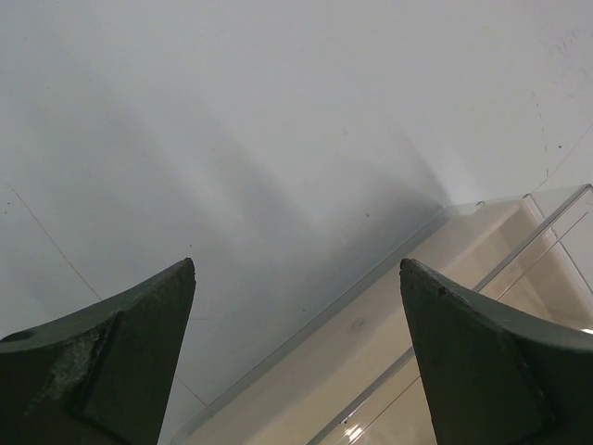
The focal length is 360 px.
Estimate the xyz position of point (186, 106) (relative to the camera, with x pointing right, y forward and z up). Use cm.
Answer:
(-6.7, 21.5, 7.1)

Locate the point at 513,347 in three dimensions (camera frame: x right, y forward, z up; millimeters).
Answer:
(42, 71, -24)

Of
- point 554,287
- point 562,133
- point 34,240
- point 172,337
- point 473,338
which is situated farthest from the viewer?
point 562,133

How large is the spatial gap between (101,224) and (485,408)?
19.8 centimetres

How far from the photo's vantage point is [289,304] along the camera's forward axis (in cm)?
22.6

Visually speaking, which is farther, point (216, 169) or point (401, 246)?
point (401, 246)

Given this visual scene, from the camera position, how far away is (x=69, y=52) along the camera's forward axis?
199mm

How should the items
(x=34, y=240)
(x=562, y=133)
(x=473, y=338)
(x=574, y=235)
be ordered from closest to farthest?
(x=473, y=338)
(x=34, y=240)
(x=574, y=235)
(x=562, y=133)

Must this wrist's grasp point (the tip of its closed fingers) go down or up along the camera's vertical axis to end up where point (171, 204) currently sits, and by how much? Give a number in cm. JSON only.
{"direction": "up", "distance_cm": 3.0}

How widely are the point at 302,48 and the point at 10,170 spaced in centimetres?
18.3

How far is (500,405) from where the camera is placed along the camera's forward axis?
0.08m

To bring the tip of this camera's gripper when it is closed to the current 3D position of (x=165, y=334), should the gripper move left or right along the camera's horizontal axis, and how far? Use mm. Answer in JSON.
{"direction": "left", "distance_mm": 42}

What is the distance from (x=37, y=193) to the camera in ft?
0.63

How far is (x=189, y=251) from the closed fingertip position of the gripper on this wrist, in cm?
8.9

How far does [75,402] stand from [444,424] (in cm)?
9.6

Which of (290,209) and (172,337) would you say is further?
(290,209)

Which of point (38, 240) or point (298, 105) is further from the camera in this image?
point (298, 105)

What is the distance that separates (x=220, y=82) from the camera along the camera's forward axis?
0.22 m

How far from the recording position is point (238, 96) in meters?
0.22

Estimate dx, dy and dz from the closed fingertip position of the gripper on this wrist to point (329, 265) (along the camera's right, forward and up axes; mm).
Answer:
(21, 85, -8)

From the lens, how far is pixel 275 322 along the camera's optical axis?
22.3 centimetres

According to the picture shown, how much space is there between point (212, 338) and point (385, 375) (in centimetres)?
10.1

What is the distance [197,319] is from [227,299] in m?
0.02

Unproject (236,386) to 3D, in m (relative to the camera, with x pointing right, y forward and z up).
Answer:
(-0.037, 0.214, -0.096)

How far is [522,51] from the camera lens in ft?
0.93

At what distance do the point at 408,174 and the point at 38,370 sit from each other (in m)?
0.23

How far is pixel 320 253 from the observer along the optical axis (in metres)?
0.23
